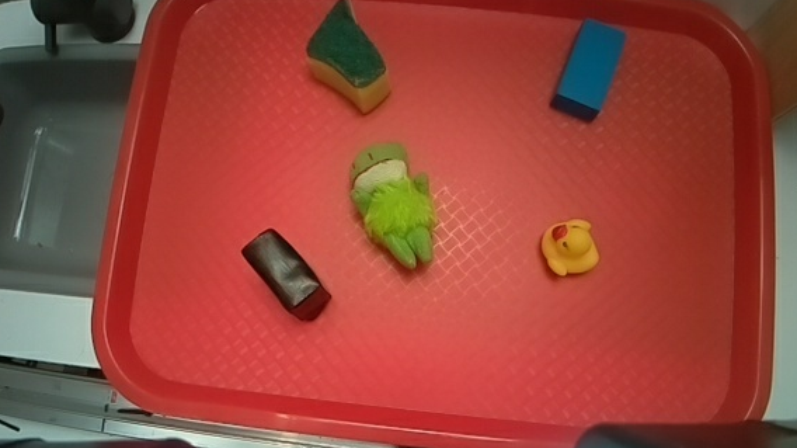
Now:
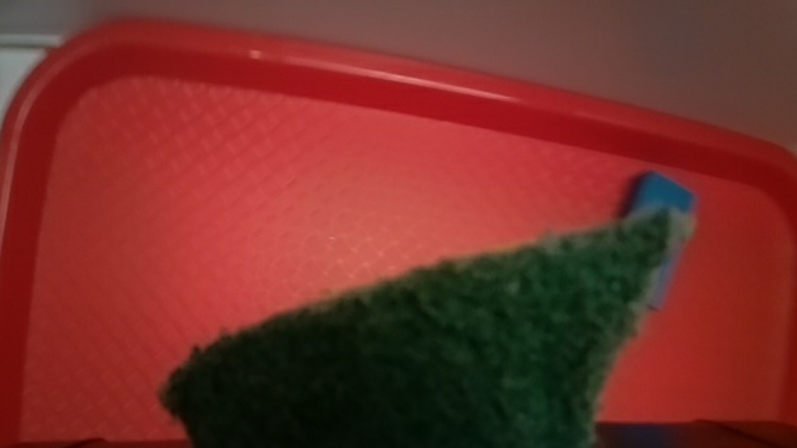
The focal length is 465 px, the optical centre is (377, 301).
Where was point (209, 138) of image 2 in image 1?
[277, 27]
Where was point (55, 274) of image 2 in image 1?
[177, 116]
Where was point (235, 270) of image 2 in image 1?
[293, 107]
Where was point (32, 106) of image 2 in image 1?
[167, 11]
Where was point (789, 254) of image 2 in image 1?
[726, 85]
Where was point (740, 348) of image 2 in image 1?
[687, 155]
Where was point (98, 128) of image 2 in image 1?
[207, 27]
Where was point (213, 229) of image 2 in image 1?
[280, 82]
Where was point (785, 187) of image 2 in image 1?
[710, 32]
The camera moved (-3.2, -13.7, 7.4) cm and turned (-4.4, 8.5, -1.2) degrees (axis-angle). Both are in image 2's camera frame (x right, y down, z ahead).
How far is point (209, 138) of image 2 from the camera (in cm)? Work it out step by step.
Same point in image 1: (277, 27)
Lens distortion: too large to triangulate
Estimated depth ≈ 20.5 cm
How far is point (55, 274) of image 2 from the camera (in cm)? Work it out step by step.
Same point in image 1: (177, 116)
Lens distortion: too large to triangulate
Estimated depth ≈ 19.6 cm
